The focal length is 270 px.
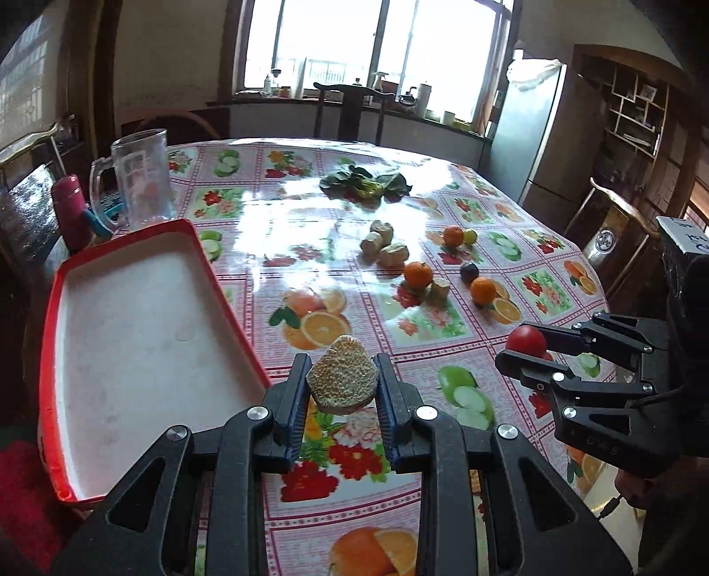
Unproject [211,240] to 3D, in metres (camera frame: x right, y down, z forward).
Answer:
(-0.173, -0.067, 0.333)

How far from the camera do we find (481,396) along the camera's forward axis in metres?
0.219

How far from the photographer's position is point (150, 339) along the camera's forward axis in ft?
0.684

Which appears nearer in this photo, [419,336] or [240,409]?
[240,409]

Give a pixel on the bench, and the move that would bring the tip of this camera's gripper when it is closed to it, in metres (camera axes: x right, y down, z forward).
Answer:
(274,212), offset (-0.102, -0.156, 0.272)

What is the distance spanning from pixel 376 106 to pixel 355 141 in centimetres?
28.6

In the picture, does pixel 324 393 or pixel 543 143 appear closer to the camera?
pixel 324 393

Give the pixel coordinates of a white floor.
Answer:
(148,340)

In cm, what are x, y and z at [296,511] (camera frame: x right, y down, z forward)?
(-2.9, 14.6, 13.5)

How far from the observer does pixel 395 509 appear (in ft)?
0.469

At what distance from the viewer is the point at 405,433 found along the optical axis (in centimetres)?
7.3

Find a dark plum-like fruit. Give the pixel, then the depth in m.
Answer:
(469, 271), 0.339 m

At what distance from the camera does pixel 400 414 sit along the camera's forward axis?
79 millimetres

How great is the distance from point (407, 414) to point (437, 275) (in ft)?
0.971

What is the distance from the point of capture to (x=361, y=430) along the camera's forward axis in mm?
188

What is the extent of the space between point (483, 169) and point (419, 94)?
0.698 meters

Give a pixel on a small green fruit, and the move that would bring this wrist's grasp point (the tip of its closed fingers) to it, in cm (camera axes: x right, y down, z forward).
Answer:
[469,235], offset (21.9, -12.8, 28.9)

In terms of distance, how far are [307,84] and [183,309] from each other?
5.683 ft

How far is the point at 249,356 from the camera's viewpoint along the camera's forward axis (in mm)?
203

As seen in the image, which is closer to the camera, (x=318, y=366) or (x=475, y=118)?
(x=318, y=366)

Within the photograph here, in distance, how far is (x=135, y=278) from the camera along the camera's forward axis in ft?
0.841
